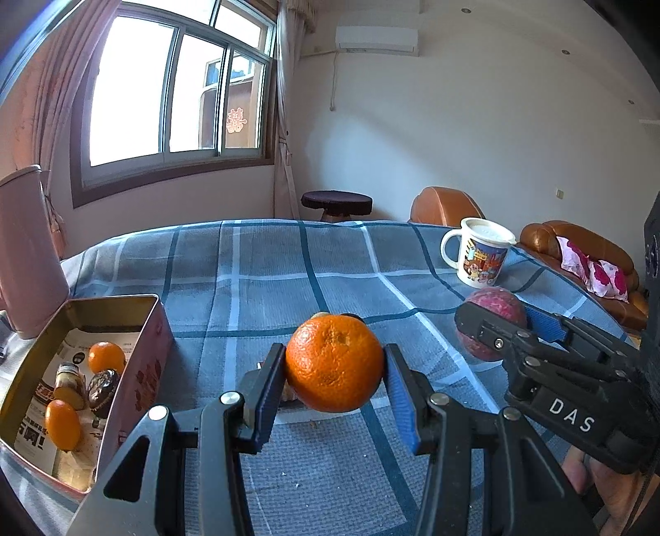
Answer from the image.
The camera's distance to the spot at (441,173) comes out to 2.16 m.
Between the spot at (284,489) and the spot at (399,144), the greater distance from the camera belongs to the spot at (399,144).
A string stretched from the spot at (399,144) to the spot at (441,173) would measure 0.51 m.
